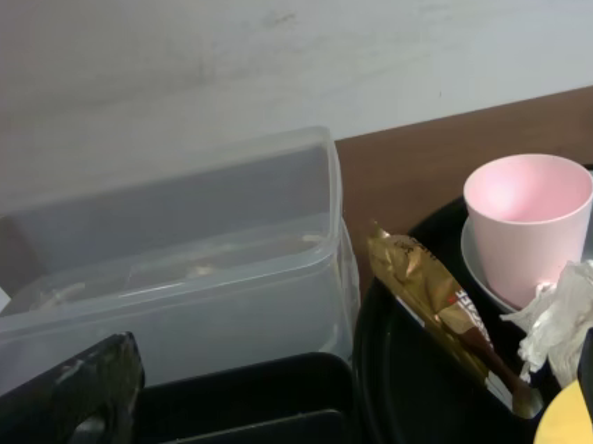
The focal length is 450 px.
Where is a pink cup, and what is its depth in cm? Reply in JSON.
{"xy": [528, 192], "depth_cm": 30.5}
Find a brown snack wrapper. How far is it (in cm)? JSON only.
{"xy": [411, 272], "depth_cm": 31.0}
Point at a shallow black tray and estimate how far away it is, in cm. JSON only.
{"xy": [426, 404], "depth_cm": 26.3}
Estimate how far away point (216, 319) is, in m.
0.257
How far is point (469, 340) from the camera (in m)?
0.255
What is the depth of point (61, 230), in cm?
41.4
